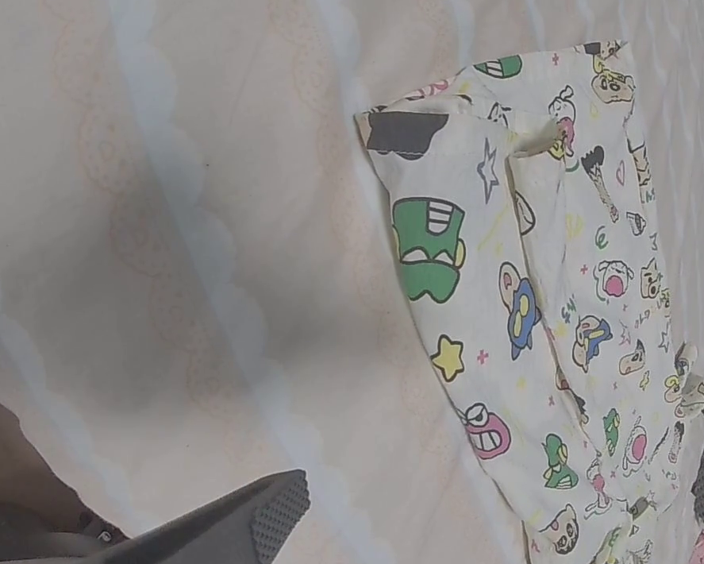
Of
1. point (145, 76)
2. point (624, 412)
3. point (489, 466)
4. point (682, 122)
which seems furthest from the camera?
point (682, 122)

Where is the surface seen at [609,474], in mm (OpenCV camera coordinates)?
(235, 192, 319)

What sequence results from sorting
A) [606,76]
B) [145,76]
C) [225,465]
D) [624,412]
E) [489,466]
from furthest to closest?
1. [624,412]
2. [606,76]
3. [489,466]
4. [225,465]
5. [145,76]

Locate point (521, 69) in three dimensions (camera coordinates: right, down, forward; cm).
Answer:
(9.3, -12.9, 21.4)

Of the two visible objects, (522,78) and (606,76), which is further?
(606,76)

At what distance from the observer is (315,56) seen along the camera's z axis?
0.523 ft

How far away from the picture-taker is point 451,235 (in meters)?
0.175

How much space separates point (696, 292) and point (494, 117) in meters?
0.486

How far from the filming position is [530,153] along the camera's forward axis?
0.194m

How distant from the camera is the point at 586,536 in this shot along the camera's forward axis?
273 mm

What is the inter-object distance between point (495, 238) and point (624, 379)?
0.839 feet

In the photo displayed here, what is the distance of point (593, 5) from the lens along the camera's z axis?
25.6 centimetres

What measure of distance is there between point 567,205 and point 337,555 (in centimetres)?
24.6

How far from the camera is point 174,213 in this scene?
14.3 centimetres

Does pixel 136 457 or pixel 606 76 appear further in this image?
pixel 606 76

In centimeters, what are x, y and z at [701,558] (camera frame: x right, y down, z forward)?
(80.4, 72.7, 65.3)

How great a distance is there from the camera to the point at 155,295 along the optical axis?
0.469 feet

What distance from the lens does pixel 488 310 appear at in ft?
0.655

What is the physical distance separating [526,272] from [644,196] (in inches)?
7.69

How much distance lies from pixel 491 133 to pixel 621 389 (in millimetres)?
305

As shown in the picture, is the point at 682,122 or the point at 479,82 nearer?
the point at 479,82

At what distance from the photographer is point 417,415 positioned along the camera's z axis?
20.1 centimetres

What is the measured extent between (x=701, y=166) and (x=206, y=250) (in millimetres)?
604
